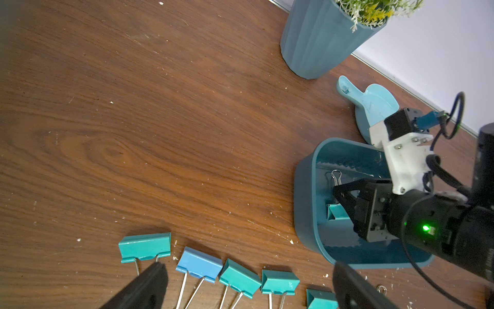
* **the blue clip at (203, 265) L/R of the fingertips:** Left.
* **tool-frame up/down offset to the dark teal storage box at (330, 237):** Down by 0.147 metres.
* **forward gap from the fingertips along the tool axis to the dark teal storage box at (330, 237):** 0.146 metres.
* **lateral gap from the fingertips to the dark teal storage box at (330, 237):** Right by 0.140 metres.
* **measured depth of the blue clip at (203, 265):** 0.216 metres.
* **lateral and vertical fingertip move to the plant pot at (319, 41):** Right by 0.111 metres and up by 0.125 metres.
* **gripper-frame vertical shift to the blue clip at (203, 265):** Down by 0.115 metres.
